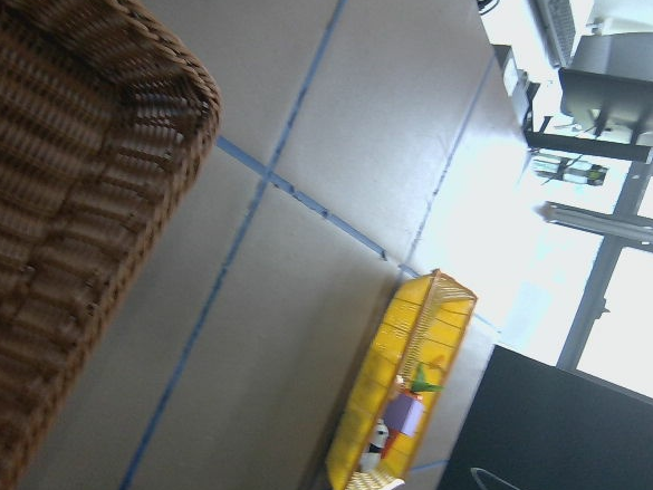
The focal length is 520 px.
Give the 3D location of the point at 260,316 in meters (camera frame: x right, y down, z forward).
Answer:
(-0.074, 0.081, 0.584)

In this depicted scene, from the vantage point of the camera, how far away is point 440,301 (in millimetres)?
1016

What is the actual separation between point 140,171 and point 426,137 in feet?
1.727

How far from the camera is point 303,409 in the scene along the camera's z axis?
722mm

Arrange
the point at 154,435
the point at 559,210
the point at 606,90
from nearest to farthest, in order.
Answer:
the point at 154,435 < the point at 606,90 < the point at 559,210

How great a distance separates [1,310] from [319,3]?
393 millimetres

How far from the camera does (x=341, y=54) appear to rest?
1.870 ft

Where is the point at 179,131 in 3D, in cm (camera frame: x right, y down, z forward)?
(-10.2, -7.9, 36.3)

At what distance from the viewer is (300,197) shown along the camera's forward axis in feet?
1.908

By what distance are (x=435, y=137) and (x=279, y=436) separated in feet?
1.644

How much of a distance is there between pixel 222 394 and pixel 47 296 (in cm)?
27.1

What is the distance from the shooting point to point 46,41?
0.322 metres

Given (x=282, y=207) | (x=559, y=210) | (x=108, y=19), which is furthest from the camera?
(x=559, y=210)

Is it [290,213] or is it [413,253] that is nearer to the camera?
[290,213]

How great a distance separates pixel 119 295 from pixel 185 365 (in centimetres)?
18.7

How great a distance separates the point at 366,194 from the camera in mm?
696

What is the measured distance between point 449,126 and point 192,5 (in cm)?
53.0

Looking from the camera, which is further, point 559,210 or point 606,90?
point 559,210

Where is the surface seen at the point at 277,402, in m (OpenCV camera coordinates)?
(-0.063, 0.202, 0.662)

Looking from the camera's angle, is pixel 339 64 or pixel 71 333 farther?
pixel 339 64

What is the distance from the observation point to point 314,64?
54.0 centimetres

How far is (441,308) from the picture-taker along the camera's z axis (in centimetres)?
102.9

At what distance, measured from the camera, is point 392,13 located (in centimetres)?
62.6
